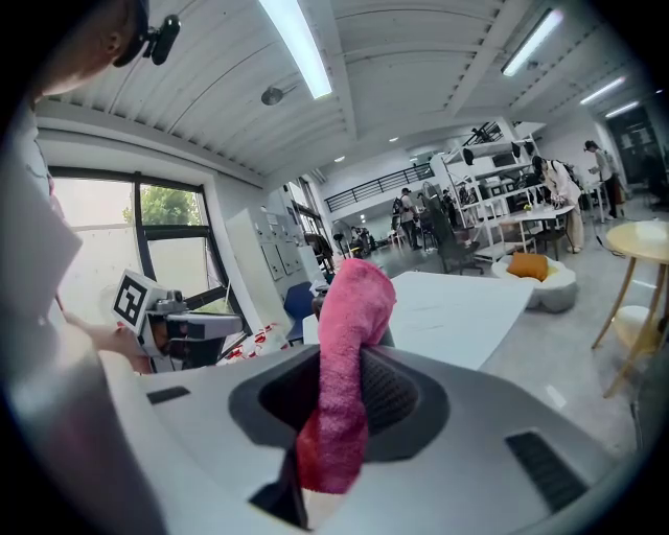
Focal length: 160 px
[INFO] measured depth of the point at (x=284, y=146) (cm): 213.5
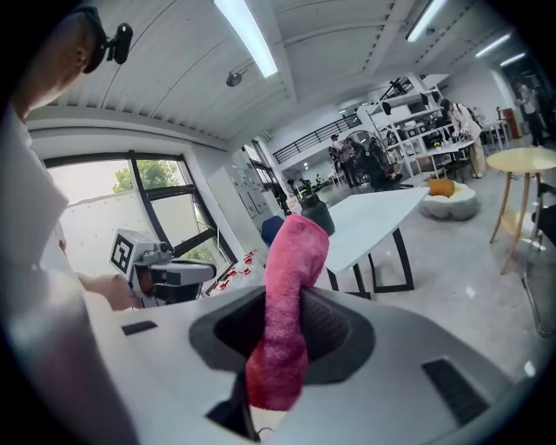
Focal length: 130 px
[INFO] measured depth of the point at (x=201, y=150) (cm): 204.8
